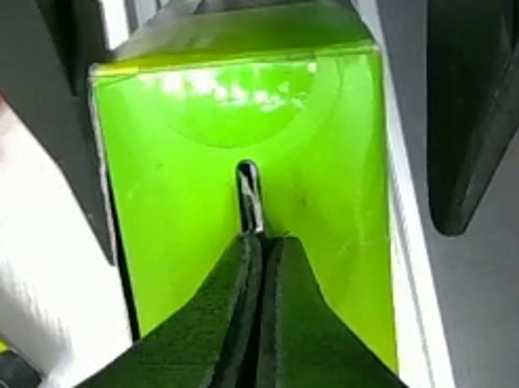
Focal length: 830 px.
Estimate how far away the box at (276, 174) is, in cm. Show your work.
Actual size ≈ 5.0 cm
Edges: (111, 183), (384, 169)
Apparent size = √((384 - 111)² + (183 - 169)²) = 273 px
Depth = focal length × actual size / apparent size = 830 × 5.0 / 273 = 15.2 cm
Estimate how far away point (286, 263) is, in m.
0.127
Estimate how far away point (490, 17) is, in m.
0.162
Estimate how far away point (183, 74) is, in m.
0.146
